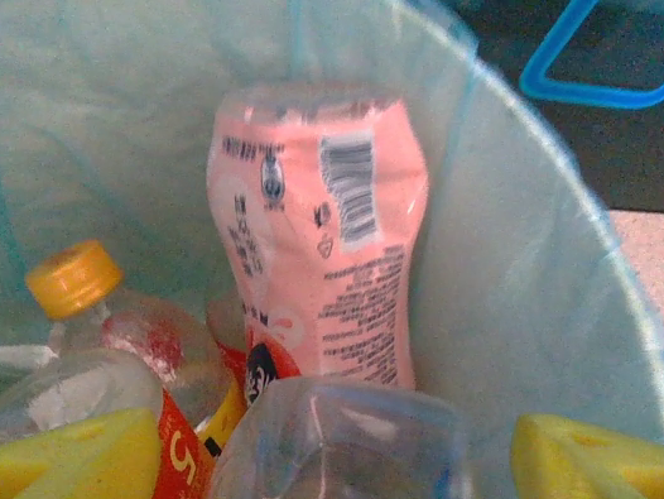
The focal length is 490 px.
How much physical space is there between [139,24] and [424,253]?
0.415 ft

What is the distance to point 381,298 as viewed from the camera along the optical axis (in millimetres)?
154

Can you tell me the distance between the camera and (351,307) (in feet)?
0.486

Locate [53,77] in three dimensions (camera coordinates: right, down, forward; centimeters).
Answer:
(-10.3, -6.4, 18.1)

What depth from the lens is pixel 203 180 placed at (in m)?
0.234

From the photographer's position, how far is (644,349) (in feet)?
0.353

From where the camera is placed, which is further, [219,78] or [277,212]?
[219,78]

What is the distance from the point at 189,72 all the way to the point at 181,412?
12.3 centimetres

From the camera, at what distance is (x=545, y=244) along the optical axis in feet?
0.432

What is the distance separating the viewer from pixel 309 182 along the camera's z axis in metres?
0.129

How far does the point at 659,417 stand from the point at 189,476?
117 mm

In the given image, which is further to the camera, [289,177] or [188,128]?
[188,128]

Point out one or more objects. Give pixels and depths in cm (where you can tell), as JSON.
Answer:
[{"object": "clear plastic bottle", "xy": [340, 447]}, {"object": "bin", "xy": [578, 283], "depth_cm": 12.4}]

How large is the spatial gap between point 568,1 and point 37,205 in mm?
320

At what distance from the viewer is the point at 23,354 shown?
0.211 meters

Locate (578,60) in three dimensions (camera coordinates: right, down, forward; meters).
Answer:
(0.173, -0.133, 0.345)

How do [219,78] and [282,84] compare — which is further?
[219,78]

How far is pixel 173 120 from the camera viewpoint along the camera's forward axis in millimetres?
206
